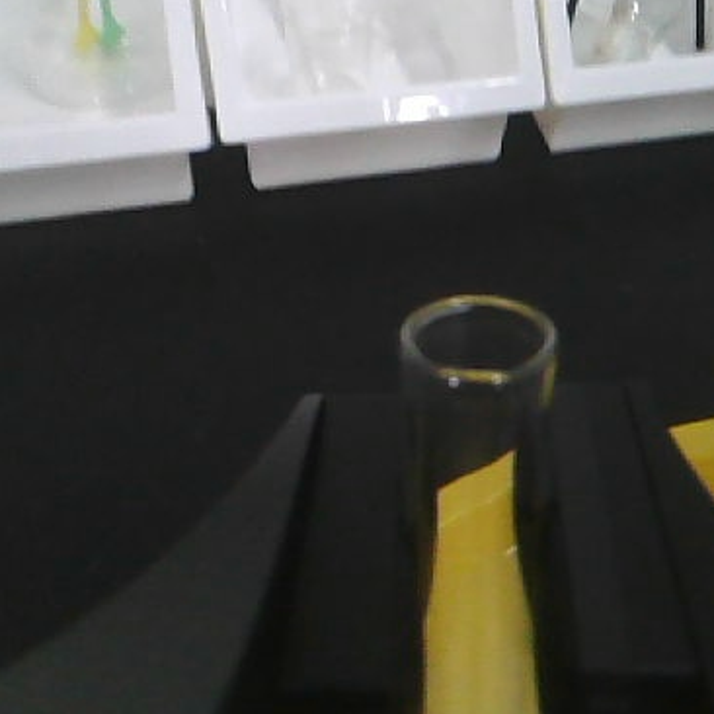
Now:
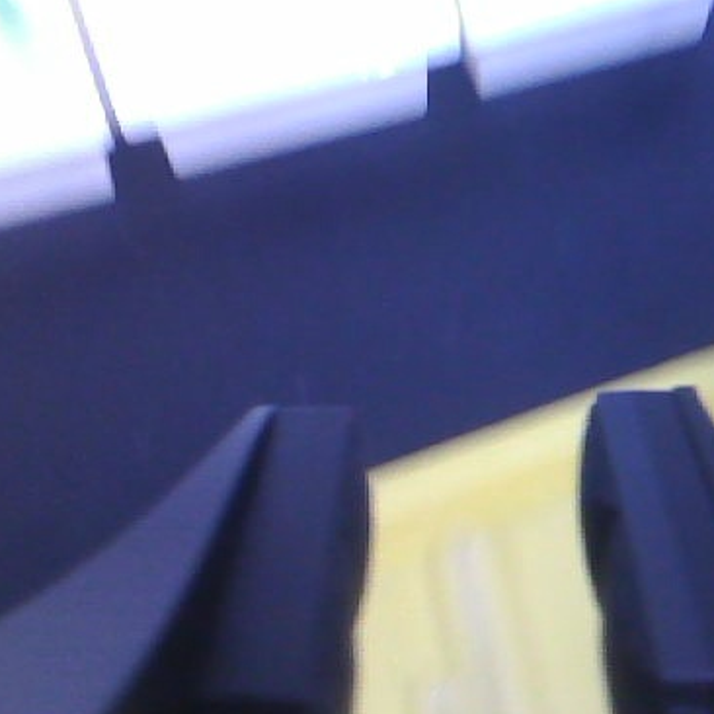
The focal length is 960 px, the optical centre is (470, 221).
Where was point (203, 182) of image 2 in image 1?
[279, 195]
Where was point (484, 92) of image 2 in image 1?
[555, 146]
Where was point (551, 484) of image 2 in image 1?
hidden
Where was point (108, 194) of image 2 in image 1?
[187, 193]
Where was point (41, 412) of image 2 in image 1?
[101, 387]
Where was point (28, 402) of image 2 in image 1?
[88, 376]
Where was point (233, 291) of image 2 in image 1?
[299, 298]
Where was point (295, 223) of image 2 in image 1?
[365, 243]
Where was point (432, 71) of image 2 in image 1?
[511, 116]
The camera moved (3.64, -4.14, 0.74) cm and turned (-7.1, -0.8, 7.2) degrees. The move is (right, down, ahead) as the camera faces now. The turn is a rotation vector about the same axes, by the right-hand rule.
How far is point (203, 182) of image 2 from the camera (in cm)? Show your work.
Same point in image 1: (279, 195)
Lens distortion: small
Corrected for the turn = (279, 195) rotated by (7.1, 0.8, -7.2) degrees = (282, 99)
Parallax in y = 99 - 182 = -83 px
Pixels from centre = 99 - 221 = -122 px
Depth = (focal length * move down - pixels from centre * move ahead) / parallax = (960 * (-4.14) - (-122) * 0.74) / (-83) = (-3974.4 - (-90.28)) / (-83) = -3884.12 / (-83) = 46.8 cm
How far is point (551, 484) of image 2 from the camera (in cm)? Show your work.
Same point in image 1: hidden, so can't triangulate
Depth by eye: about 35.4 cm
